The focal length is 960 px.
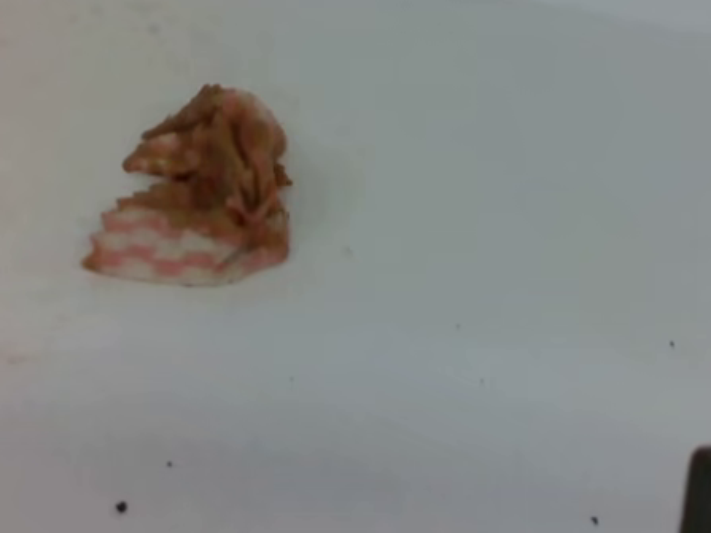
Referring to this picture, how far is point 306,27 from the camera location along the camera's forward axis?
56.8cm

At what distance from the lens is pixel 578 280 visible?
0.432m

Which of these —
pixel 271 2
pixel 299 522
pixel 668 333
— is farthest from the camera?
pixel 271 2

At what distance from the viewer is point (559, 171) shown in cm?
49.4

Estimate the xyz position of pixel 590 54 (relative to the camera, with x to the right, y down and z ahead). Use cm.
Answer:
(14.5, -13.0, 59.7)

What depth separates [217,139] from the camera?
39.1cm

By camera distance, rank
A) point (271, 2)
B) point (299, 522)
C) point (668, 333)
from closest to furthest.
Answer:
point (299, 522)
point (668, 333)
point (271, 2)

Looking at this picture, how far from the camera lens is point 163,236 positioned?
0.379 m

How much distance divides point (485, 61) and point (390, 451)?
30.1cm

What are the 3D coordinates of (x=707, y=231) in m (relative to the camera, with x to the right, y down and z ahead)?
(0.173, -0.017, 0.477)

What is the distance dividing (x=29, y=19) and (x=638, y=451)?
1.247ft

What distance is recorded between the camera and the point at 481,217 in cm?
45.4

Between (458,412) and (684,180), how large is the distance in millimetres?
221

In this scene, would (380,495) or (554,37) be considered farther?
(554,37)

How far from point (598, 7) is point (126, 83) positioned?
324 millimetres

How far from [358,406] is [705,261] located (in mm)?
200

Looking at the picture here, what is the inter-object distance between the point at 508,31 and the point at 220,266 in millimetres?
308

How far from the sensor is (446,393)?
36.8 cm

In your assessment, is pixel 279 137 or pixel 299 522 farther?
pixel 279 137

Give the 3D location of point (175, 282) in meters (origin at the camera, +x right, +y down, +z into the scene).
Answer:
(-0.071, 0.006, 0.381)

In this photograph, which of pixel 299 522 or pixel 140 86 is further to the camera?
pixel 140 86

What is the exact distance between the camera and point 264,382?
14.03 inches

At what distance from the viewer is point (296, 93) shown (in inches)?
20.10
